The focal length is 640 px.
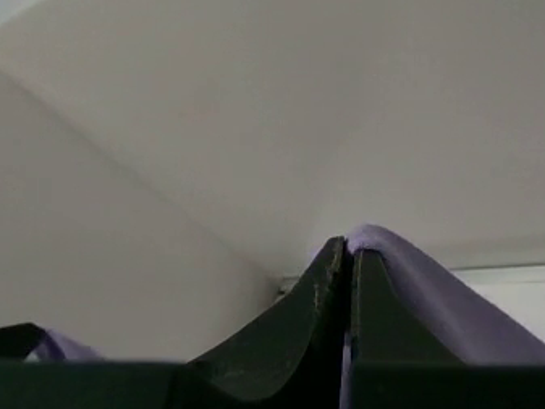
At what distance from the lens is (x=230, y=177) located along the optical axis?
2.632 feet

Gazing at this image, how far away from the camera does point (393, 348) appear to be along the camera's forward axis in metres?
0.085

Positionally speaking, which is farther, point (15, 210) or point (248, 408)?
point (15, 210)

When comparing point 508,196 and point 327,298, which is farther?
point 508,196

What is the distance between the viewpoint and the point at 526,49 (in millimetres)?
461

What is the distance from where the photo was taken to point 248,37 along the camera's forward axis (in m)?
0.568

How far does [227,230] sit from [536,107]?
0.537 metres

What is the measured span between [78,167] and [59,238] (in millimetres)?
93

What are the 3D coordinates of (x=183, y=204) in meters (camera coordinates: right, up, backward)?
(-0.121, 0.001, -0.923)

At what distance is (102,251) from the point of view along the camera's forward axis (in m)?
0.866

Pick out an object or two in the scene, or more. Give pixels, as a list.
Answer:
- purple cloth [452,295]

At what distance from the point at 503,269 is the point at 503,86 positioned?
1.108ft

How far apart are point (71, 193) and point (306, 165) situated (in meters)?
0.313

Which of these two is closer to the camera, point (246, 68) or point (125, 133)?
point (246, 68)

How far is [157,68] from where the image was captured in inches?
25.98

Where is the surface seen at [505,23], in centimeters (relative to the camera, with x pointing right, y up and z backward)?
(17.3, 13.5, -44.7)

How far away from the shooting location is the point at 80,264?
844mm

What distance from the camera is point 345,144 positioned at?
657mm
